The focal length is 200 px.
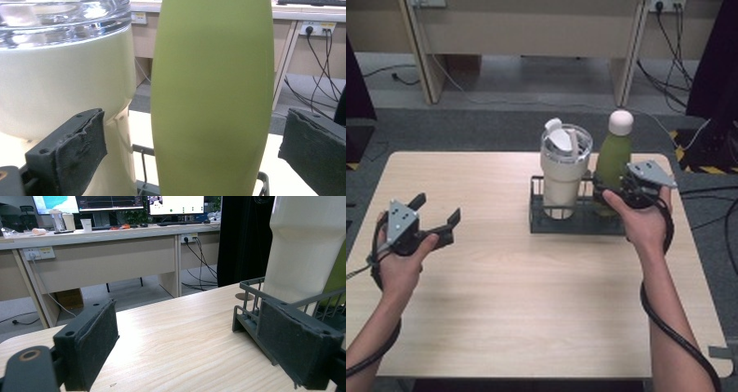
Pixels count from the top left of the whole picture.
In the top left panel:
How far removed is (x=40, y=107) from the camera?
0.341ft

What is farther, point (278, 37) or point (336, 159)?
point (278, 37)

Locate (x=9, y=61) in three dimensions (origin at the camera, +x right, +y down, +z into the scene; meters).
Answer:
(-0.072, -0.016, 0.089)

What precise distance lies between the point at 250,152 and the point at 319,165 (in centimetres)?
4.0

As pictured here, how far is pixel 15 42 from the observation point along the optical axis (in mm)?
88

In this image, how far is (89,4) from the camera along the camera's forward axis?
9.9cm

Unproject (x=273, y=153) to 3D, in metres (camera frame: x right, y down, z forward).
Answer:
(0.175, 0.097, 0.349)

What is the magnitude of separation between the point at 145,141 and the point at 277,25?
127.2 centimetres

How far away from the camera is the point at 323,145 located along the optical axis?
7.2cm

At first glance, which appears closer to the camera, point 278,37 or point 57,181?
point 57,181

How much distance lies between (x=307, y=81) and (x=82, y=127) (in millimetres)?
2298

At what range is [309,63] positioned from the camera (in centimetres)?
133.6

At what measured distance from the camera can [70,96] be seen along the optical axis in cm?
10.7

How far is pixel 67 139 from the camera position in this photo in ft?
0.220

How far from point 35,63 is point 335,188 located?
0.130m

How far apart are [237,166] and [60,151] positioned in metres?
0.091

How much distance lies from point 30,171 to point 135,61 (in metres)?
1.806

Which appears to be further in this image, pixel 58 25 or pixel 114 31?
pixel 114 31

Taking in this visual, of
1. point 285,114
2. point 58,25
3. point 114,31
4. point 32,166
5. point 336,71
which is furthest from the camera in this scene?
point 285,114

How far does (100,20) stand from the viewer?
10.4 cm

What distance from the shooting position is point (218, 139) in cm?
10.6

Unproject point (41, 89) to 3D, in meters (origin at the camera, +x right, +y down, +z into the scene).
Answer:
(-0.065, -0.004, 0.099)

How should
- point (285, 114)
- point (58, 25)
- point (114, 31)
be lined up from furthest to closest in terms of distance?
point (285, 114) > point (114, 31) > point (58, 25)
